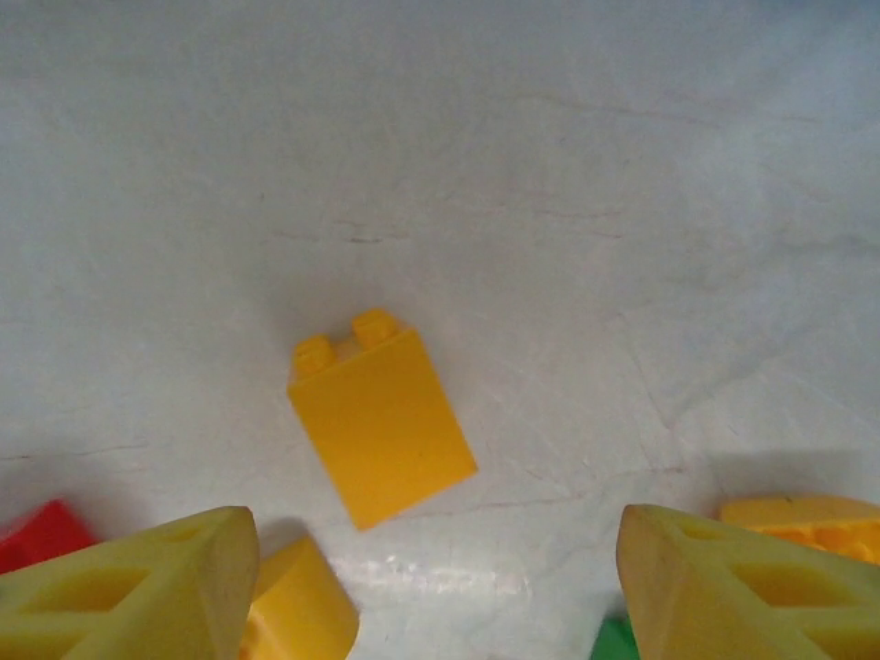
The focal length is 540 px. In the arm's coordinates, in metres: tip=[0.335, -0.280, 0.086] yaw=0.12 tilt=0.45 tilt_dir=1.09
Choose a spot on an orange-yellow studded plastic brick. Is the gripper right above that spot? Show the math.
Orange-yellow studded plastic brick: pixel (367, 398)
Spot straight below the gripper: (399, 475)
Offset right in the picture ≈ -0.007 m
Offset up in the picture ≈ 0.019 m
Picture right, in the arm's axes = (cos(yaw), sin(yaw)) = (cos(0.12), sin(0.12)) = (0.993, 0.120)
Picture up, in the arm's axes = (-sin(yaw), cos(yaw)) = (-0.120, 0.993)
Move = offset right × picture right + offset up × picture up = -0.007 × (0.993, 0.120) + 0.019 × (-0.120, 0.993) = (-0.009, 0.018) m
Goal = tip + move = (0.335, -0.280) + (-0.009, 0.018) = (0.326, -0.262) m
Length of the move = √((-0.009)² + 0.018²) = 0.02012 m
Lined up (within 0.02 m)? 0.02012 ≥ 0.02, so no
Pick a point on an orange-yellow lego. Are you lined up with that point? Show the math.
Orange-yellow lego: pixel (842, 525)
Spot straight below the gripper: (399, 475)
Offset right in the picture ≈ 0.142 m
Offset up in the picture ≈ -0.032 m
Picture right, in the arm's axes = (cos(yaw), sin(yaw)) = (cos(0.12), sin(0.12)) = (0.993, 0.120)
Picture up, in the arm's axes = (-sin(yaw), cos(yaw)) = (-0.120, 0.993)
Move = offset right × picture right + offset up × picture up = 0.142 × (0.993, 0.120) + (-0.032) × (-0.120, 0.993) = (0.145, -0.015) m
Goal = tip + move = (0.335, -0.280) + (0.145, -0.015) = (0.480, -0.295) m
Length of the move = √(0.145² + (-0.015)²) = 0.146 m
Lined up (within 0.02 m)? 0.146 ≥ 0.02, so no
